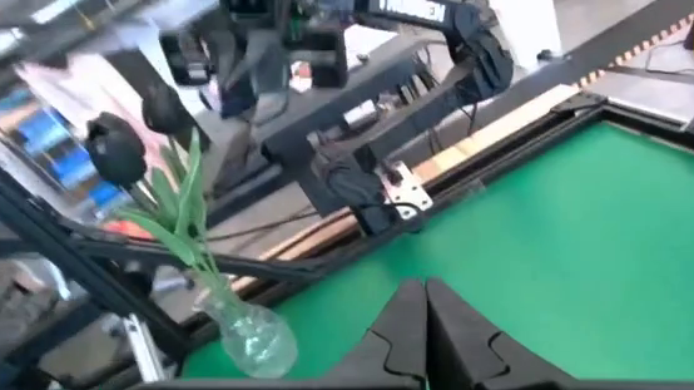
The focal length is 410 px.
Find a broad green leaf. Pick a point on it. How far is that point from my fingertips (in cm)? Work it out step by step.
Where the fingertips would meet: at (423, 296), depth ~ 10.9 cm
Broad green leaf: at (181, 248), depth ~ 37.4 cm
Forward = object depth - fingertip depth = 37.4 - 10.9 = 26.5 cm
Right of the fingertips ~ -20.0 cm
Down from the fingertips ~ 0.1 cm
Total distance = sqrt(forward**2 + right**2 + down**2) = sqrt(26.5**2 + (-20.0)**2 + 0.1**2) = 33.2 cm
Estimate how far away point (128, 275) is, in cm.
56.1
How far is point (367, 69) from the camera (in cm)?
90.4
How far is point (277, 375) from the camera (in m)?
0.484
